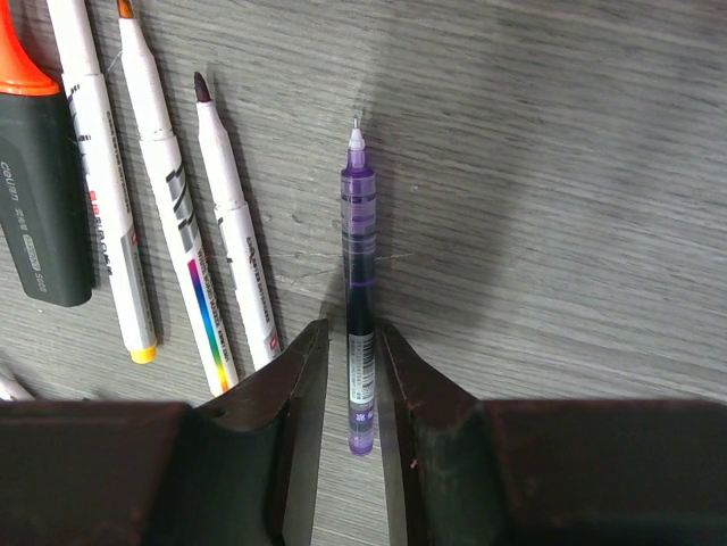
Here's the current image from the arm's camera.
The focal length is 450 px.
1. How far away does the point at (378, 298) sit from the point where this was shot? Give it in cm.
14.4 centimeters
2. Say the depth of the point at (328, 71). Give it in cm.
11.2 centimeters
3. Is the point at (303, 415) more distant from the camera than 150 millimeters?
no
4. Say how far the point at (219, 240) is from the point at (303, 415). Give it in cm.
7.5 centimeters
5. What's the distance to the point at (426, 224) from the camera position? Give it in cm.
12.8 centimeters
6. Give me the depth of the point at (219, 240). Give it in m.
0.144 meters
